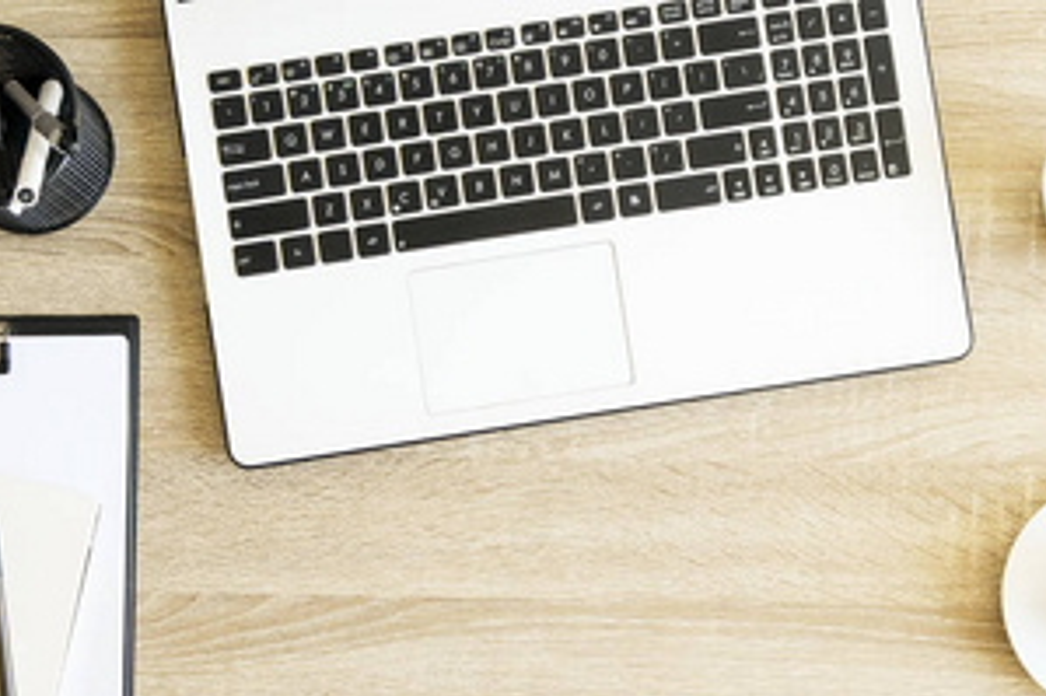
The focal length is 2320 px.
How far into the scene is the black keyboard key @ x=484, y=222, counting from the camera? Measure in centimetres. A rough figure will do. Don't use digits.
one hundred thirteen centimetres
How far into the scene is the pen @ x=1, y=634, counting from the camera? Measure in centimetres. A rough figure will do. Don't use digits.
one hundred fourteen centimetres
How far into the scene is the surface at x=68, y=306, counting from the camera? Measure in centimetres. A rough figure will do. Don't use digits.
one hundred sixteen centimetres
